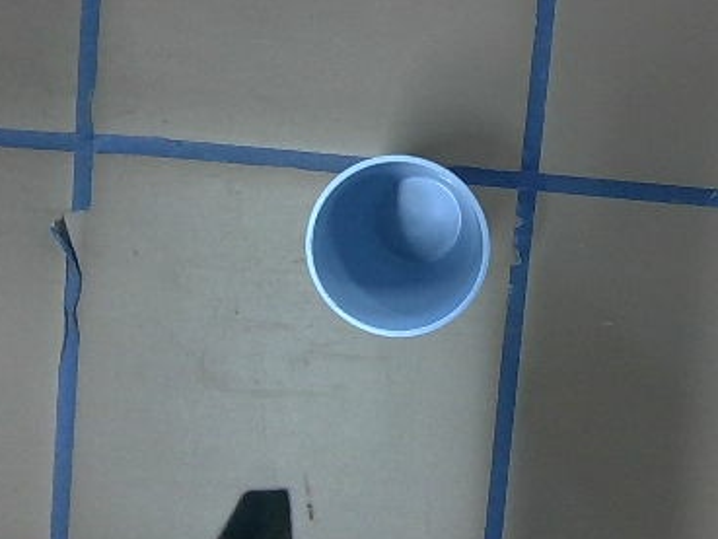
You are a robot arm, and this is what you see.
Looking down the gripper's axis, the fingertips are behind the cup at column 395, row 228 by 32.9 centimetres.
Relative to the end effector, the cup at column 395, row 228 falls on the left.
